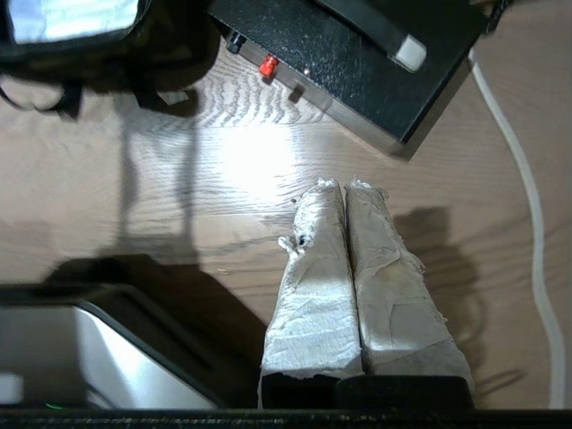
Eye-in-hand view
Relative to the camera, is pixel [276, 89] farther off than the case at [356, 65]? Yes or no? (Use 'absent' if it's out of view.)
Answer: Yes.
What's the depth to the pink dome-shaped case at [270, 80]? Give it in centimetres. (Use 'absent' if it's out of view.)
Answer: absent
